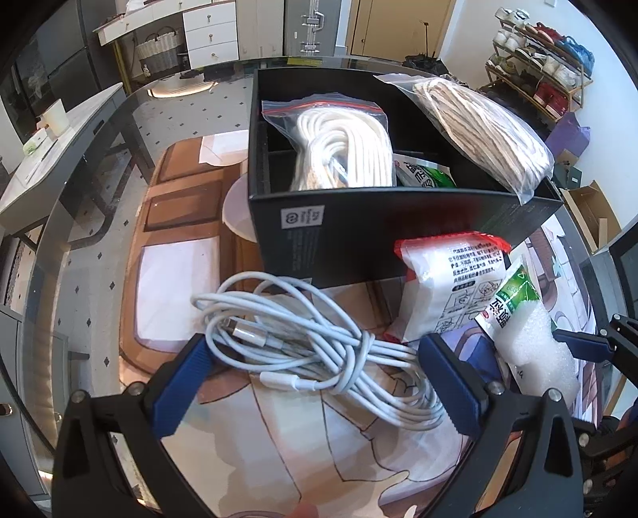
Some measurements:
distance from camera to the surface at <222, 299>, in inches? Around 3.7 in.
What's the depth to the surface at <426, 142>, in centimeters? Around 18.2 cm.
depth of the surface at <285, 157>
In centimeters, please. Maybe 16.7 cm.
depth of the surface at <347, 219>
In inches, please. About 3.1 in from the camera.
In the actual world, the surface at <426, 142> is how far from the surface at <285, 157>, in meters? The distance is about 0.124 m.
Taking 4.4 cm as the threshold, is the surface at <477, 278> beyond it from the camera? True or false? true
